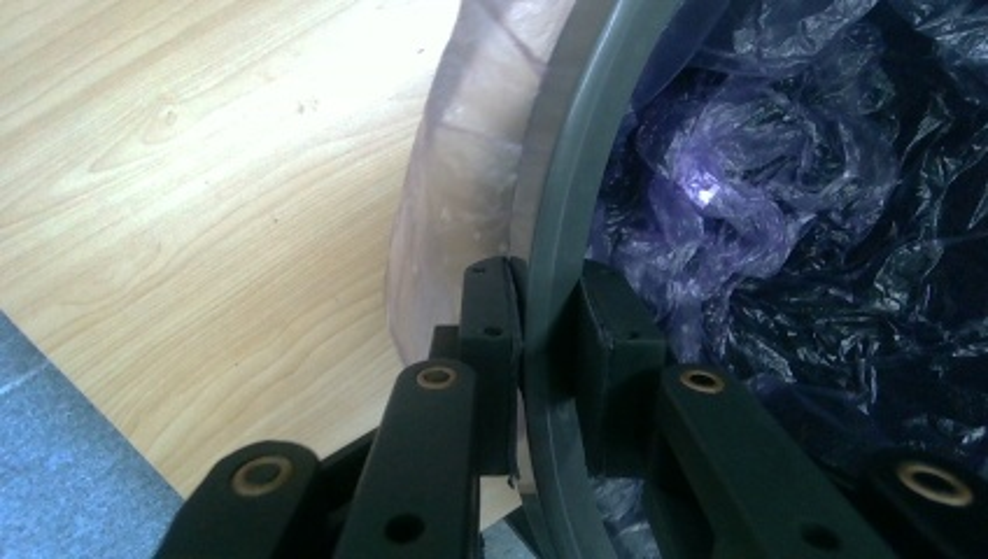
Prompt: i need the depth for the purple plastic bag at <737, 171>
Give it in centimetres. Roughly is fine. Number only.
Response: 23

